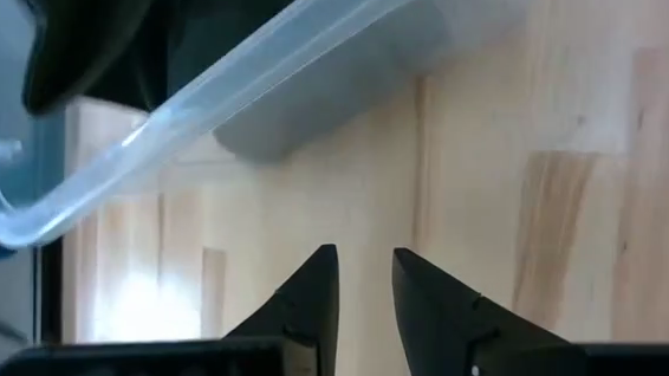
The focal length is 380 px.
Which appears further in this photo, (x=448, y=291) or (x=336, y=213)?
(x=336, y=213)

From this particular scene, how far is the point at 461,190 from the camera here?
0.696 feet

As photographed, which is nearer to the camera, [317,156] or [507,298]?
[507,298]

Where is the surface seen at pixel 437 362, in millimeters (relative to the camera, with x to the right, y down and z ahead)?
(20, 33, 72)

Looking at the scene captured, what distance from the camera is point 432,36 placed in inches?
8.54

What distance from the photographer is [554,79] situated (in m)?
0.193

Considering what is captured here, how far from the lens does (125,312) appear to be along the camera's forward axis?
0.331m

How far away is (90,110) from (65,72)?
219 mm

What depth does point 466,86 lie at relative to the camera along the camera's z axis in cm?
21.0

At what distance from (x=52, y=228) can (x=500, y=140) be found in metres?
0.207

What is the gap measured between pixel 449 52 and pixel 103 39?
169 millimetres

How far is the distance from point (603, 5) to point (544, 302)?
148mm

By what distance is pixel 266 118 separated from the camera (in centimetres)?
26.4

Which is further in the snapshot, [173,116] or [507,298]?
[507,298]

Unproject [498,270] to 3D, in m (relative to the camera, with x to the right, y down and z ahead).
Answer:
(0.088, 0.044, 0.205)

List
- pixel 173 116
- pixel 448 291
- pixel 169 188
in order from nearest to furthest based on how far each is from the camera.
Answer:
1. pixel 448 291
2. pixel 173 116
3. pixel 169 188

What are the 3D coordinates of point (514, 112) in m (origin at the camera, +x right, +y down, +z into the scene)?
(0.094, -0.039, 0.200)

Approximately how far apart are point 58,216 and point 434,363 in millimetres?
138

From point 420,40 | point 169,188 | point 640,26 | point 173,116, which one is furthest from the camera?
point 169,188

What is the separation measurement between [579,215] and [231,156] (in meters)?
0.219

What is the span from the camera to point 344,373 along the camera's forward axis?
0.801ft

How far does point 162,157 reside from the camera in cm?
12.2

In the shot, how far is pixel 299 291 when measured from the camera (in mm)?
76
